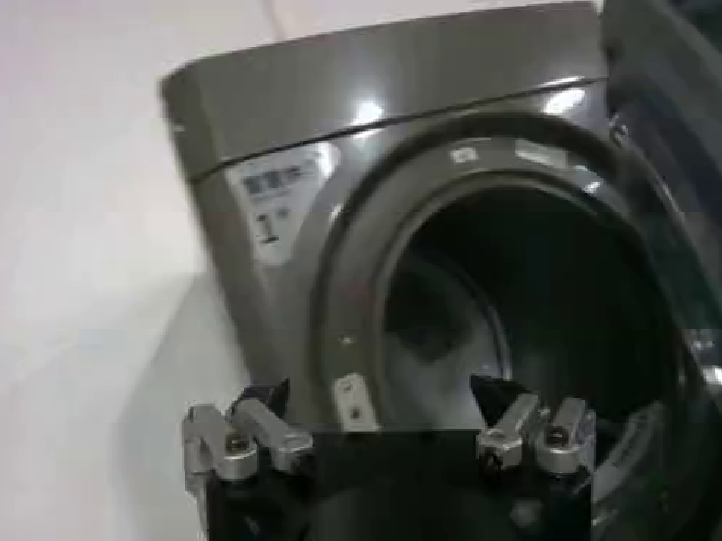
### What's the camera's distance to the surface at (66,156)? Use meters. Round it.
I'd say 1.15 meters.

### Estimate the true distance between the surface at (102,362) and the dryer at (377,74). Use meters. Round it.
Roughly 0.86 meters in a straight line.

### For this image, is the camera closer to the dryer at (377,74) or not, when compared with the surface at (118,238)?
Yes.

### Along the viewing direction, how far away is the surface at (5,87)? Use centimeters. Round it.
Its depth is about 115 centimeters.

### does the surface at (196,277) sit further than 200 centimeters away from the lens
No.

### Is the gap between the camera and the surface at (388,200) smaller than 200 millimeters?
No.

